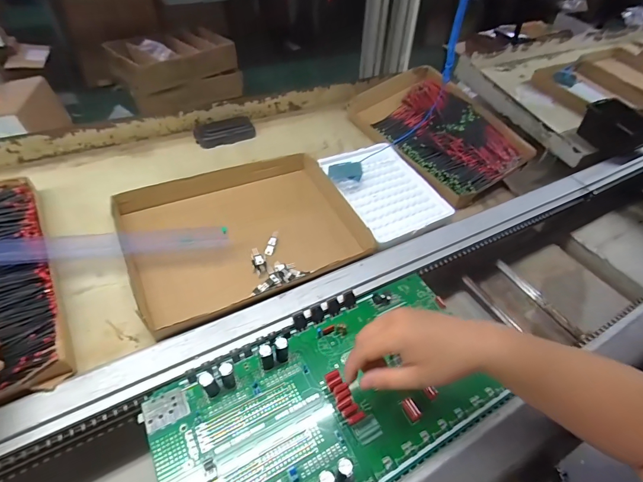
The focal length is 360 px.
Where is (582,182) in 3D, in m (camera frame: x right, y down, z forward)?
(0.492, -0.110, 0.661)

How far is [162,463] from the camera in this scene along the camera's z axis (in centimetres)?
34.0

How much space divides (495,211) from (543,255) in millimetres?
162

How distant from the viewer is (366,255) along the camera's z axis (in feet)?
1.680

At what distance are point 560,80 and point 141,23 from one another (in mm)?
2447

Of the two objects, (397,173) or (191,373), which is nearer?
(191,373)

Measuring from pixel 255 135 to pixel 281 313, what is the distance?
0.398 meters

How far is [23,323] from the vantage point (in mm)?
419

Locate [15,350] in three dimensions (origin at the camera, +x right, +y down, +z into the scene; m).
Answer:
(-0.326, 0.117, 0.400)

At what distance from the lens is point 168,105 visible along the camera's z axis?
2.374 m

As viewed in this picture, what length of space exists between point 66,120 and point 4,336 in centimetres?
102.7

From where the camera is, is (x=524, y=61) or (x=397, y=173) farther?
(x=524, y=61)

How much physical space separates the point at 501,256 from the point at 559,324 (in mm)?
140

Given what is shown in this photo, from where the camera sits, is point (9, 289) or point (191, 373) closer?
point (191, 373)

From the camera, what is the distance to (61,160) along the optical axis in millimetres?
613

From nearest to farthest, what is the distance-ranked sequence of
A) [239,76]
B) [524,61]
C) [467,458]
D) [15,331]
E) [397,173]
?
1. [467,458]
2. [15,331]
3. [397,173]
4. [524,61]
5. [239,76]

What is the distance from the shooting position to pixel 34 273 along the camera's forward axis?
0.446 m

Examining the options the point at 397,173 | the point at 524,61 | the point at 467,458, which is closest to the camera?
the point at 467,458

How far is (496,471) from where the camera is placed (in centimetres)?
35.7

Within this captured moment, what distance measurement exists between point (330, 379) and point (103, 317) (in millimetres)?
284

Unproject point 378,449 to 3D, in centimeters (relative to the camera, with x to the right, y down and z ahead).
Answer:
(5.7, 20.5, 35.2)

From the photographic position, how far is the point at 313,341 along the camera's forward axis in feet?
1.414

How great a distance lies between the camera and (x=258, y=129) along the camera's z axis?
2.333ft
